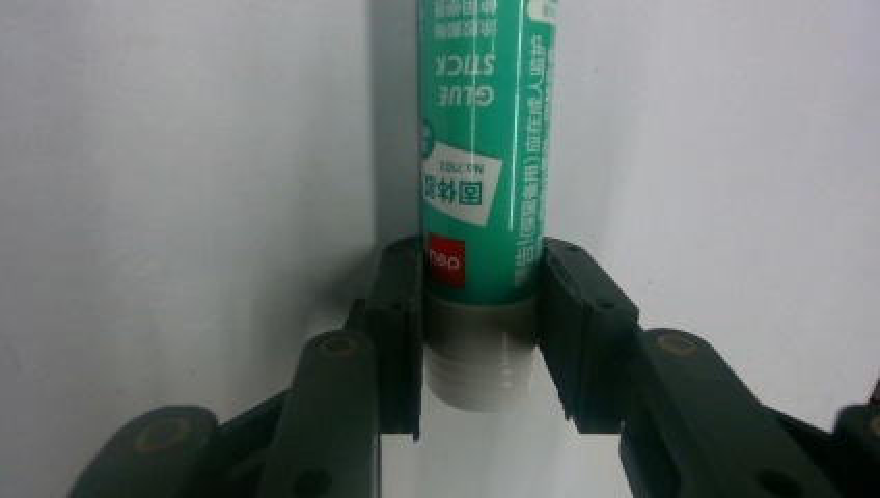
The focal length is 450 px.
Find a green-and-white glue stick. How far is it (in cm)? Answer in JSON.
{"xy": [486, 36], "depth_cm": 6.4}
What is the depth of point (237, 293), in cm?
9.1
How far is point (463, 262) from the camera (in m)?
0.075
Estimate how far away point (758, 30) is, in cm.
12.8
